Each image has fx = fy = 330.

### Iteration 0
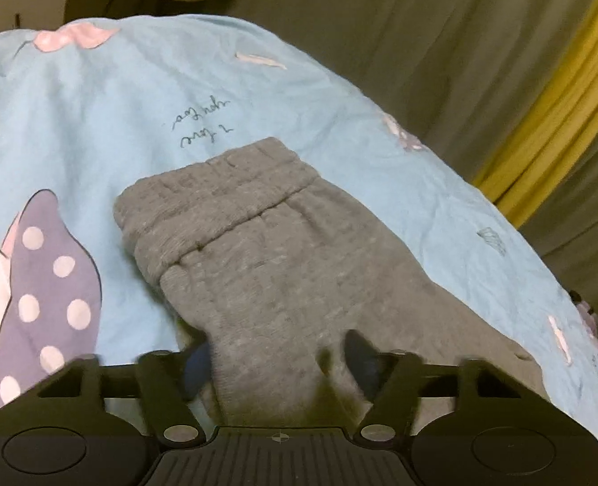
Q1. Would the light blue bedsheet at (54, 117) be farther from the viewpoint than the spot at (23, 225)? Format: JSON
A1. {"answer": true}


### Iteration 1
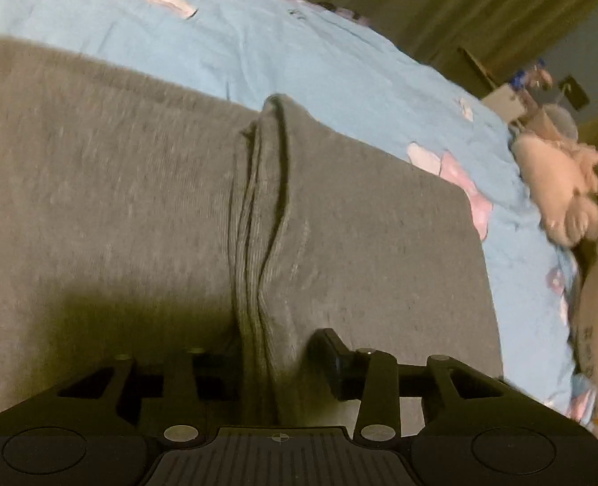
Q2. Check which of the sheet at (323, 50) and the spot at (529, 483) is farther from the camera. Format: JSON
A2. {"answer": "sheet at (323, 50)"}

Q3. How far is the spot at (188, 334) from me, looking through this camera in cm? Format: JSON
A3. {"answer_cm": 12.2}

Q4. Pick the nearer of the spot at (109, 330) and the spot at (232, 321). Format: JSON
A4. {"answer": "spot at (109, 330)"}

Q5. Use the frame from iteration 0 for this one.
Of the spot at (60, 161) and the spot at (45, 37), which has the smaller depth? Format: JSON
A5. {"answer": "spot at (60, 161)"}


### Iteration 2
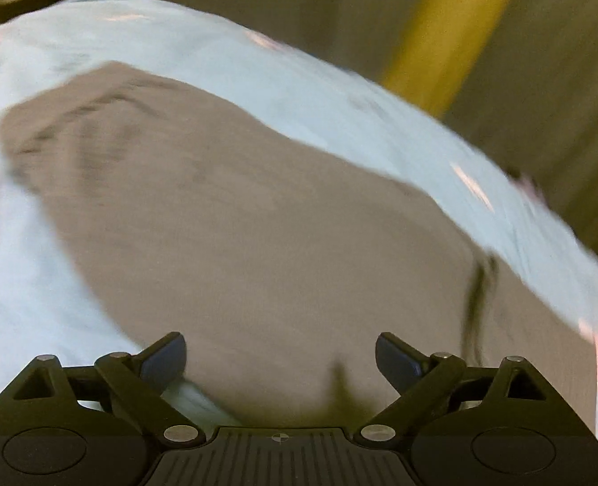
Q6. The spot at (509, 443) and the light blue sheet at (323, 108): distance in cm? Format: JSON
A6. {"answer_cm": 39.6}

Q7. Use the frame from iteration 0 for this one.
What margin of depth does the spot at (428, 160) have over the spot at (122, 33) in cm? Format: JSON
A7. {"answer_cm": 14.7}


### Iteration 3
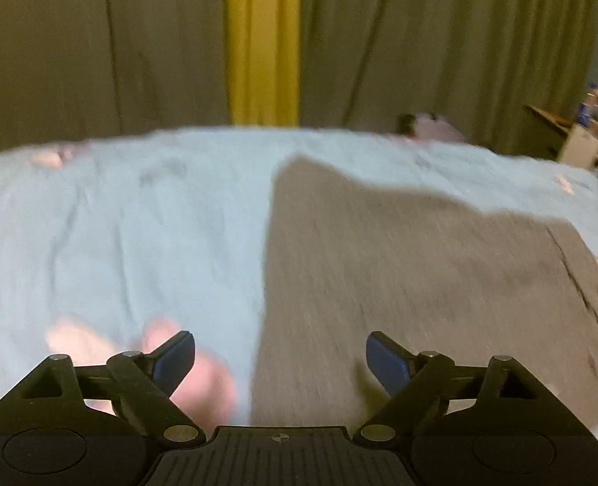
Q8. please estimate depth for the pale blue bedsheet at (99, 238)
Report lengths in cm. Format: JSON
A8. {"answer_cm": 28.9}

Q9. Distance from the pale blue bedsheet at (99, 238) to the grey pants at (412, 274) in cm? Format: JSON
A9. {"answer_cm": 28.8}

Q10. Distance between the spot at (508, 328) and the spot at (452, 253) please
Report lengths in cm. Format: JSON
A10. {"answer_cm": 8.1}

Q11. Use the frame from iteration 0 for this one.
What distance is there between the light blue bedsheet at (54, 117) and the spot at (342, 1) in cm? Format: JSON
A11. {"answer_cm": 117.3}

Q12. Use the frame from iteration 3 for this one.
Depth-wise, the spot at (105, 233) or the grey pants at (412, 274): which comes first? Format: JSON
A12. {"answer": "grey pants at (412, 274)"}

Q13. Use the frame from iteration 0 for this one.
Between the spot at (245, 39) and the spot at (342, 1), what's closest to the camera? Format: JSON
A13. {"answer": "spot at (245, 39)"}

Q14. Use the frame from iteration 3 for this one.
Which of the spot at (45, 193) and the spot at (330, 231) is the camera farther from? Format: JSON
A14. {"answer": "spot at (45, 193)"}

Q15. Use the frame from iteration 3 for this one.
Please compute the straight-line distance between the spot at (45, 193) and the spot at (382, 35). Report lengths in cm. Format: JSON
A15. {"answer_cm": 112.7}

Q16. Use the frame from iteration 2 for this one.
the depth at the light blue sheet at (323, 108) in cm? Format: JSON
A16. {"answer_cm": 38.8}

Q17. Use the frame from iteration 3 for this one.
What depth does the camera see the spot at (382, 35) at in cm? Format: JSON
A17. {"answer_cm": 99.9}

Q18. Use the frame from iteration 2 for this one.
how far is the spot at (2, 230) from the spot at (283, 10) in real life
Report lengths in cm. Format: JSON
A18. {"answer_cm": 121.1}

